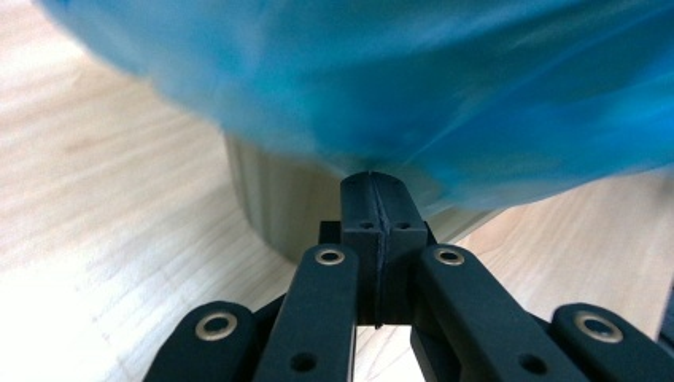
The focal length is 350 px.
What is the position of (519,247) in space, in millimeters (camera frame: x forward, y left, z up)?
(250, -132, -41)

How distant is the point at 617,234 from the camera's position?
0.277m

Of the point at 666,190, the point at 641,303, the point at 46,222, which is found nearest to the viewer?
the point at 46,222

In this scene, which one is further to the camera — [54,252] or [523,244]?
[523,244]

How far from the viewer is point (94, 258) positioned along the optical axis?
0.187 m

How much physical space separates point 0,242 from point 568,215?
0.378 m

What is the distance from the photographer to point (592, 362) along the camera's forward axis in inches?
2.02

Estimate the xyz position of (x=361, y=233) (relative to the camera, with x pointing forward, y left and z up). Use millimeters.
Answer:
(79, -6, -10)

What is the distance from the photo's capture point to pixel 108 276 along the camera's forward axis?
7.23 inches

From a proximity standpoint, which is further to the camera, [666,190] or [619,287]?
[666,190]

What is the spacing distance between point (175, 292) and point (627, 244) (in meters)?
0.331

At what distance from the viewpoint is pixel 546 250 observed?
25.3cm

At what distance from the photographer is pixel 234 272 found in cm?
19.9

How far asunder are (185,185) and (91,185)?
0.176 feet

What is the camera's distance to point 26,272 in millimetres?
177

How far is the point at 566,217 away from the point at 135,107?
342 mm

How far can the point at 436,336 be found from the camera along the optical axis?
71 mm

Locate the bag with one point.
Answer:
(414, 88)
